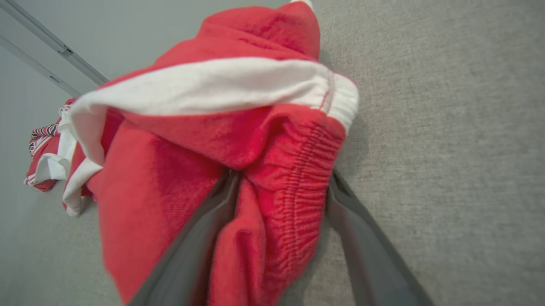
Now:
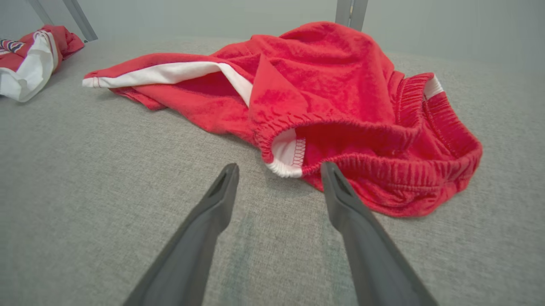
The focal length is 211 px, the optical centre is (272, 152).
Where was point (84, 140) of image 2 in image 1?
hidden
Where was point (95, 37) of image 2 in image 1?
hidden
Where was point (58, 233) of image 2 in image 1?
out of view
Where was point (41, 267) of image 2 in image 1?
out of view
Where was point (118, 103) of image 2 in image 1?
hidden
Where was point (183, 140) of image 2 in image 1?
hidden
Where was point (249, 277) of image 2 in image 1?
out of view
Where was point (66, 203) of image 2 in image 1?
hidden
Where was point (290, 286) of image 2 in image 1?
out of view
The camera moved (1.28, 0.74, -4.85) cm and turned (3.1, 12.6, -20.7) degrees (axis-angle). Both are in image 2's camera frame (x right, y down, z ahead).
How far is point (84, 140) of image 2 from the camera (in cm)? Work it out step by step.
In image 1: hidden, so can't triangulate
Depth by eye ~ 19.4 cm
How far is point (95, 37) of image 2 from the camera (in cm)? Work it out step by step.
In image 1: hidden, so can't triangulate
Depth by eye ~ 83.3 cm
